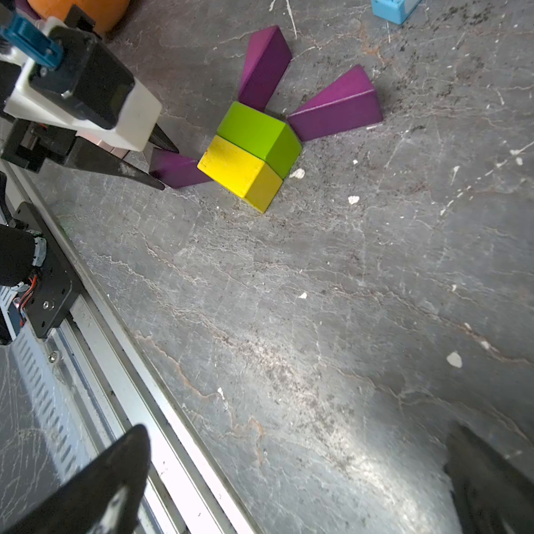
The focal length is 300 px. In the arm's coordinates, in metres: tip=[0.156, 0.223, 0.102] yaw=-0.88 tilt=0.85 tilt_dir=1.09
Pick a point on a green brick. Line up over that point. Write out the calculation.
Green brick: at (264, 136)
Going straight down, the gripper lands at: (370, 405)
Gap right in the picture ~ -0.060 m
Gap up in the picture ~ 0.169 m
Picture right, in the arm's axes = (cos(yaw), sin(yaw)) = (cos(-0.88), sin(-0.88)) = (0.637, -0.771)
Picture up, in the arm's axes = (-sin(yaw), cos(yaw)) = (0.771, 0.637)
Move = gap right * picture right + gap up * picture up = -0.060 * (0.637, -0.771) + 0.169 * (0.771, 0.637) = (0.092, 0.154) m
New position = tip + move = (0.156, 0.223) + (0.092, 0.154) = (0.248, 0.377) m
Distance to move = sqrt(0.092**2 + 0.154**2) = 0.179 m
Lined up before moving (within 0.02 m)? 0.179 >= 0.02, so no
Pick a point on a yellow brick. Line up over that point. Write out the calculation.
Yellow brick: at (237, 169)
Going straight down, the gripper lands at: (370, 405)
Gap right in the picture ~ -0.082 m
Gap up in the picture ~ 0.149 m
Picture right, in the arm's axes = (cos(yaw), sin(yaw)) = (cos(-0.88), sin(-0.88)) = (0.637, -0.771)
Picture up, in the arm's axes = (-sin(yaw), cos(yaw)) = (0.771, 0.637)
Move = gap right * picture right + gap up * picture up = -0.082 * (0.637, -0.771) + 0.149 * (0.771, 0.637) = (0.063, 0.158) m
New position = tip + move = (0.156, 0.223) + (0.063, 0.158) = (0.219, 0.381) m
Distance to move = sqrt(0.063**2 + 0.158**2) = 0.170 m
Lined up before moving (within 0.02 m)? 0.170 >= 0.02, so no
